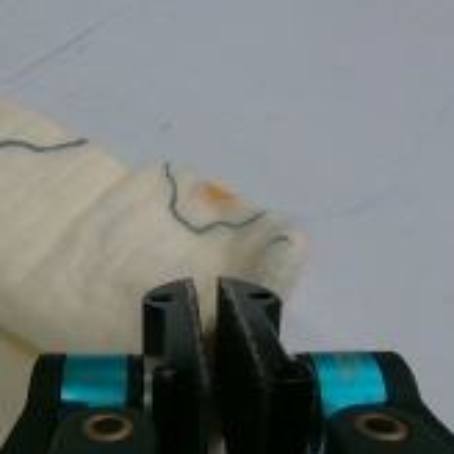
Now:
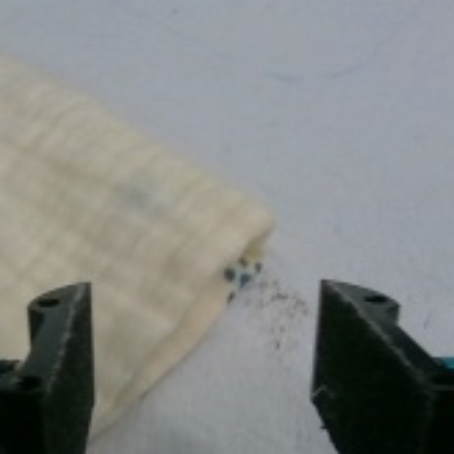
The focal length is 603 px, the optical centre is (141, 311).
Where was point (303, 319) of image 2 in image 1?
out of view
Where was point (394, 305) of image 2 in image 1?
on the gripper
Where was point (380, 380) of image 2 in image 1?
on the gripper
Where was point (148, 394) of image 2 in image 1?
out of view
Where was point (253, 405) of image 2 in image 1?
out of view
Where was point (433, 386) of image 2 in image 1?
on the gripper
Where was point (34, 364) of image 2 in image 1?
on the gripper
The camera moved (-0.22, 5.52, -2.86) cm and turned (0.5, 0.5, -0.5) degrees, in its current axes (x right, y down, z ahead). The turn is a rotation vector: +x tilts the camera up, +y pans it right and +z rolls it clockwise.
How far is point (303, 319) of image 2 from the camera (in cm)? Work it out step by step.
Match in image 1: out of view, so can't triangulate
Depth by eye ≈ 16.1 cm
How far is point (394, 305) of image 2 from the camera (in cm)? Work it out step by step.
Match in image 1: it moves with the camera, so can't triangulate
Depth by eye ≈ 9.1 cm
